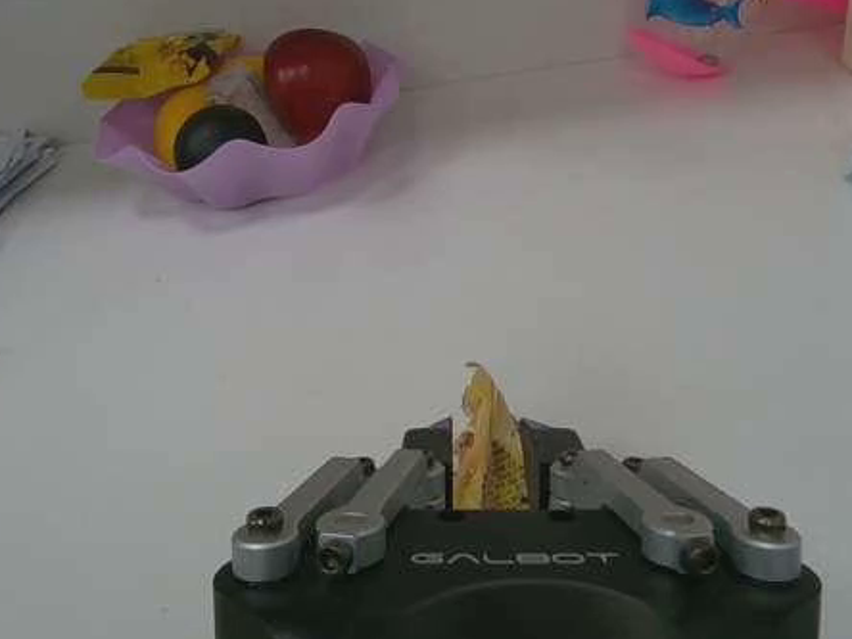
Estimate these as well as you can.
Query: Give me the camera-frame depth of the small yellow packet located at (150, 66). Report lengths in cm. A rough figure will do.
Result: 53 cm
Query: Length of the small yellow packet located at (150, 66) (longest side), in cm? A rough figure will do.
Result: 10 cm
